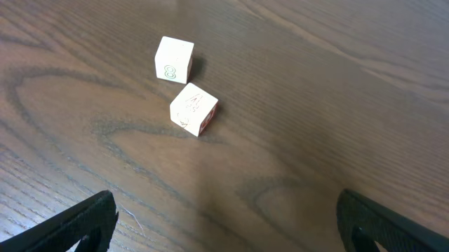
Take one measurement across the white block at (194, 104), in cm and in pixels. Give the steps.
True size: about 3.8 cm
Endpoints: (180, 126), (204, 91)
Apparent size = sqrt((204 - 180)^2 + (126 - 91)^2) = 42 px
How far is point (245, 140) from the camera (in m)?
0.216
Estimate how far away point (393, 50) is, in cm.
31.4
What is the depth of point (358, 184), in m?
0.217
